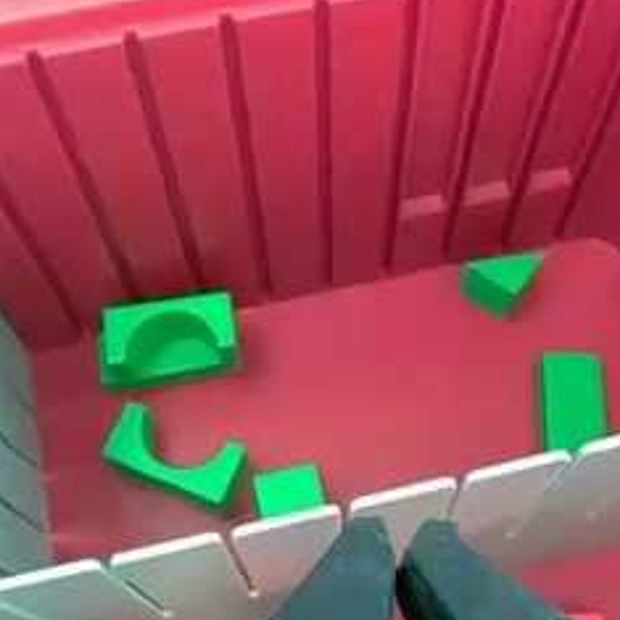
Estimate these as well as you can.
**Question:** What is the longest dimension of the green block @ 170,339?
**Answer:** about 0.049 m

